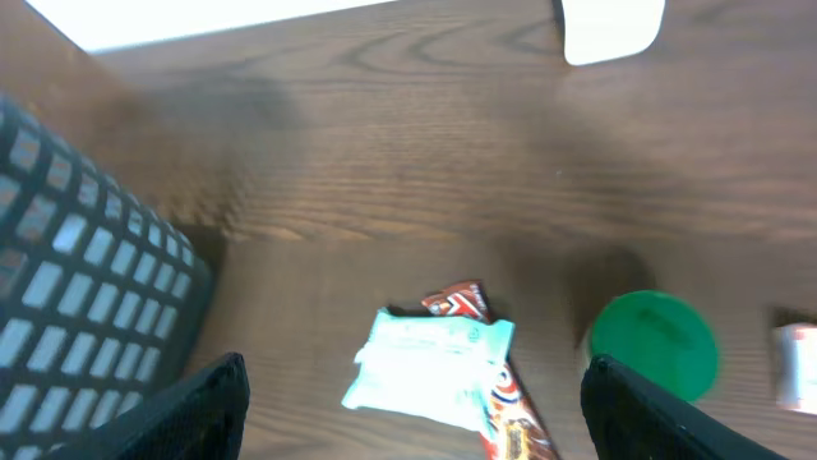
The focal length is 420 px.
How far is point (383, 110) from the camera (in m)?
0.467
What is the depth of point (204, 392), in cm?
8.0
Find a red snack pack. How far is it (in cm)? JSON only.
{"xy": [517, 436], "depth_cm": 29.1}
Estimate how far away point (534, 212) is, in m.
0.374
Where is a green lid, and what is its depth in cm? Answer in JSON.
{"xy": [651, 332], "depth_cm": 24.1}
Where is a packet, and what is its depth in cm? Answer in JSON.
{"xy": [421, 352], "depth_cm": 31.0}
